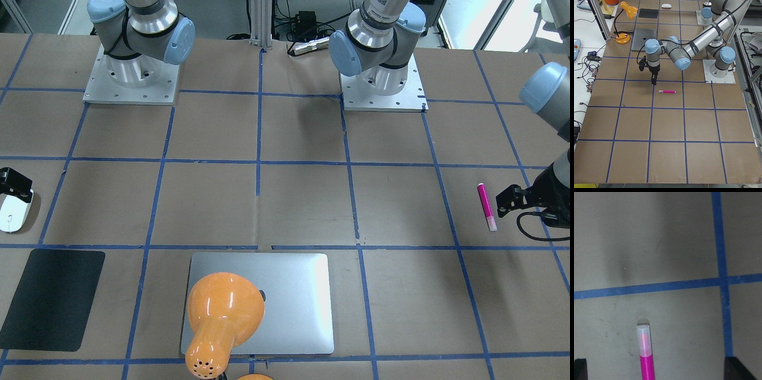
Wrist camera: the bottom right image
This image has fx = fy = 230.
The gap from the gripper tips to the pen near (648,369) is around 5 inches.
